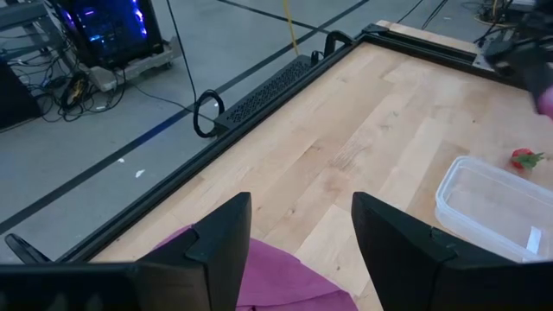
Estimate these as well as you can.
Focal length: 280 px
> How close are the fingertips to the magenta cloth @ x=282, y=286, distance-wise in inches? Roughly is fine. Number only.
10
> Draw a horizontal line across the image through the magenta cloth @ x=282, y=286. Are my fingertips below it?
no
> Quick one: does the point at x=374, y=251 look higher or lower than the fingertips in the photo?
lower
